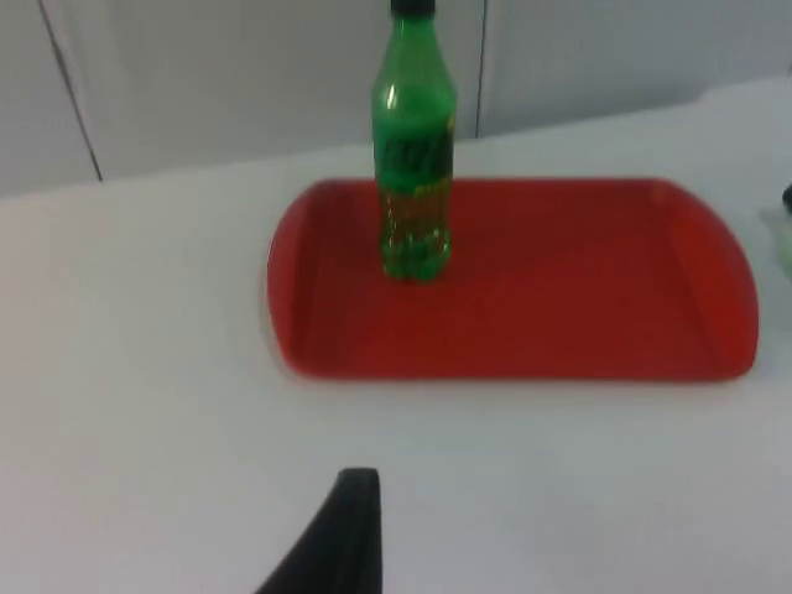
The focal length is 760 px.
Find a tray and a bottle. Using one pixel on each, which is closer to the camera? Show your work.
Tray: pixel (582, 279), depth ~ 63.3 cm
Bottle: pixel (413, 93), depth ~ 52.0 cm
Depths: 52.0 < 63.3
Closer: bottle
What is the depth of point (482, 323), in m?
0.596
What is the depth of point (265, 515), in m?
0.476
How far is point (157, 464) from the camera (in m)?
0.504
